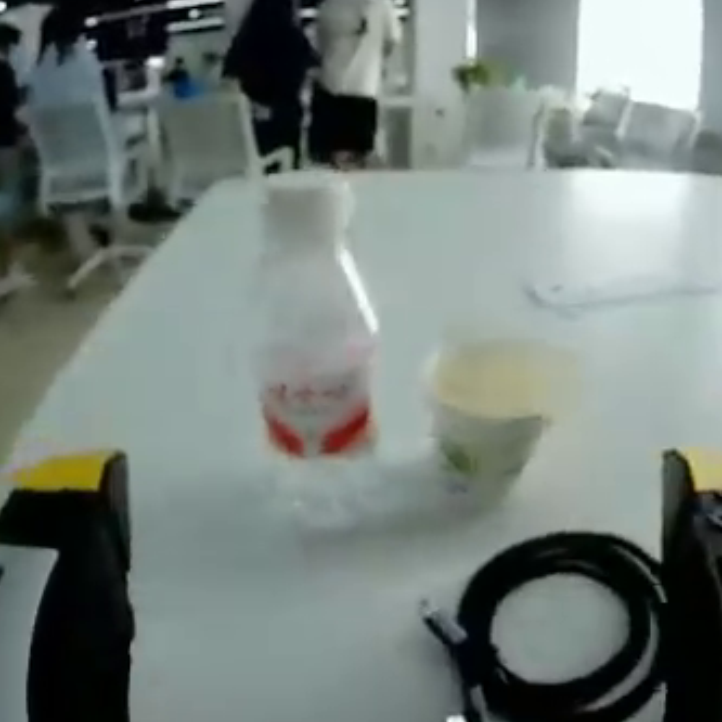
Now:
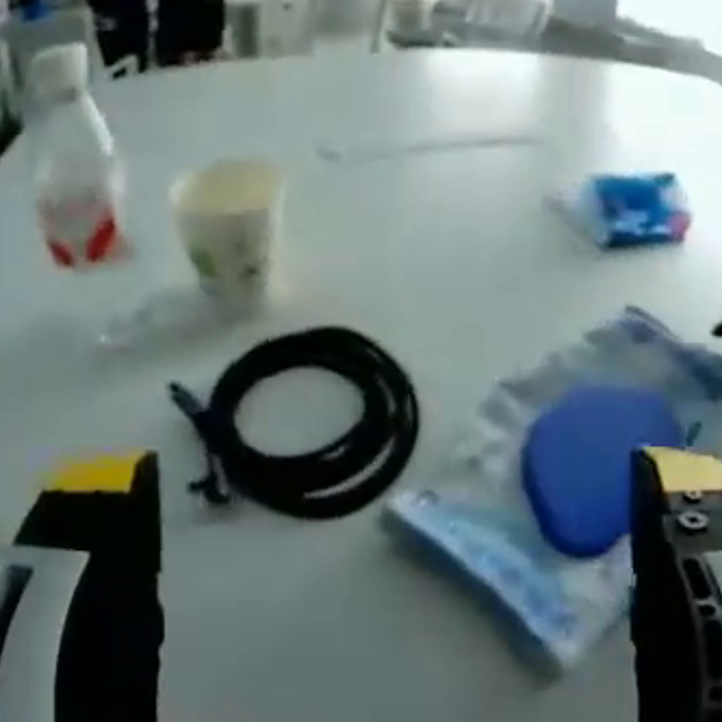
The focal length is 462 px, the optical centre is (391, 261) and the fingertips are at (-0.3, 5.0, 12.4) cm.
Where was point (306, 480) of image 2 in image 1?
[568, 703]
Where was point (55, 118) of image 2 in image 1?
[291, 267]
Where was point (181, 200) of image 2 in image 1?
[437, 385]
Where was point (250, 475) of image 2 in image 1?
[508, 701]
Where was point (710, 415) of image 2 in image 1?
out of view
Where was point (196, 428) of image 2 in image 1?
[450, 655]
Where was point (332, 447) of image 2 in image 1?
[597, 671]
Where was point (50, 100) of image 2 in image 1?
[289, 245]
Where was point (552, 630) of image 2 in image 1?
out of view
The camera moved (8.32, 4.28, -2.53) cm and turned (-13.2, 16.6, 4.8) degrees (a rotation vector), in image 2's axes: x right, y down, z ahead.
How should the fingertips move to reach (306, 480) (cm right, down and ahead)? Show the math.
Same point in image 1: (568, 703)
Lens distortion: too large to triangulate
Depth ≈ 18.4 cm
Right of the camera ≈ -3.7 cm
Down from the camera ≈ 9.6 cm
Offset = (right, down, depth) - fingertips = (-3.7, 9.6, 18.4) - (-0.3, 5.0, 12.4) = (-3.4, 4.6, 6.0) cm
Between the fingers? no
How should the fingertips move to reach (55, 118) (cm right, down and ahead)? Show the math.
Same point in image 1: (291, 267)
Lens distortion: too large to triangulate
Depth ≈ 17.1 cm
Right of the camera ≈ -16.2 cm
Down from the camera ≈ -6.9 cm
Offset = (right, down, depth) - fingertips = (-16.2, -6.9, 17.1) - (-0.3, 5.0, 12.4) = (-15.9, -11.9, 4.7) cm
Between the fingers? no
